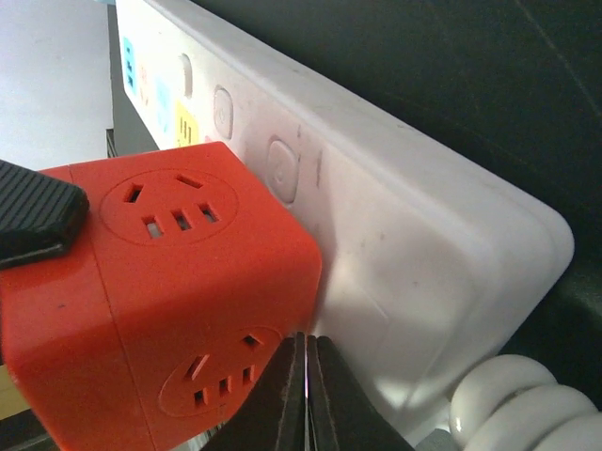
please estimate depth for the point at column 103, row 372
0.063 m from the camera.

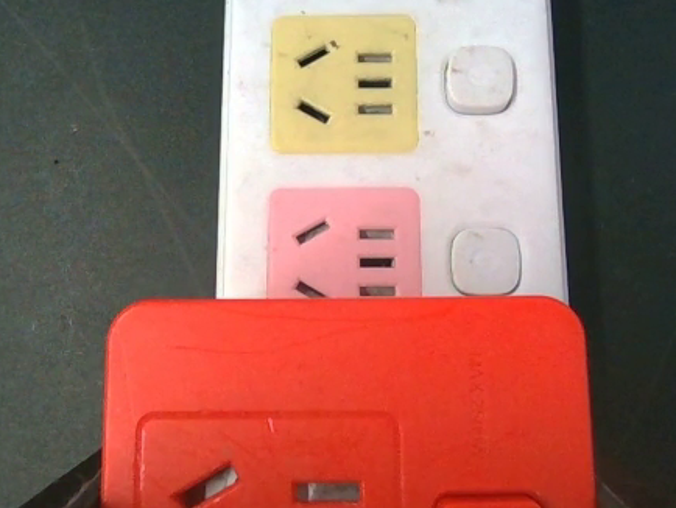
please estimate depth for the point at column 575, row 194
0.165 m from the camera.

